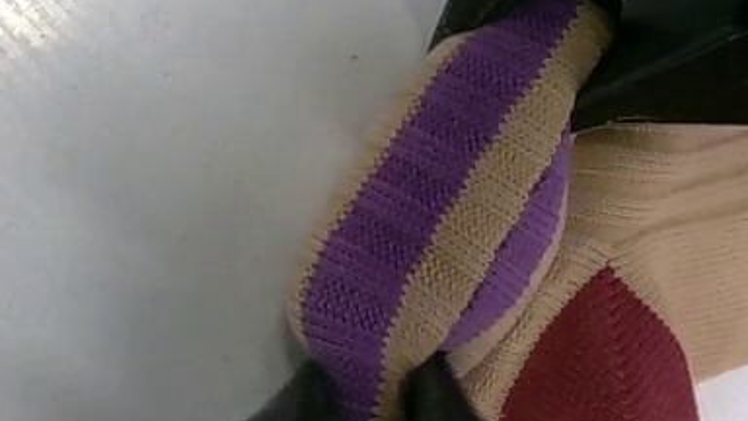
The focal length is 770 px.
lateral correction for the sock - Right 0.046 m.
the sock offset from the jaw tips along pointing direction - 0.024 m.
